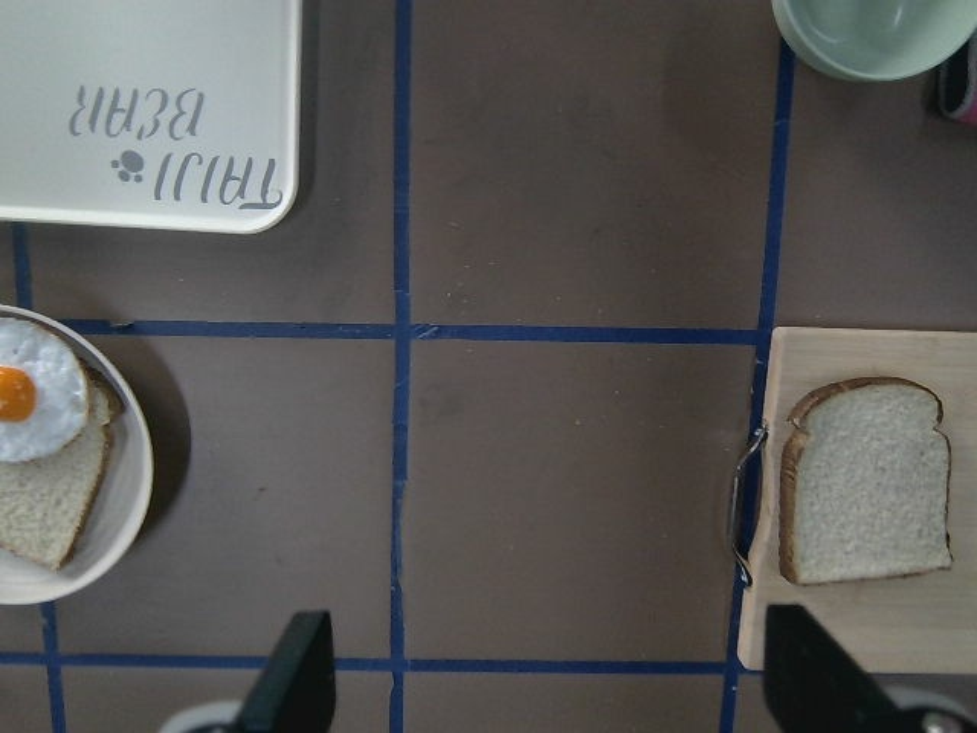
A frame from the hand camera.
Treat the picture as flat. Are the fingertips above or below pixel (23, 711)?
above

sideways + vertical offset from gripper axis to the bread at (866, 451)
224 mm right; 28 mm down

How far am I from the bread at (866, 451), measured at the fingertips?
around 366 mm

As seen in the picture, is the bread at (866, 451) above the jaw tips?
yes

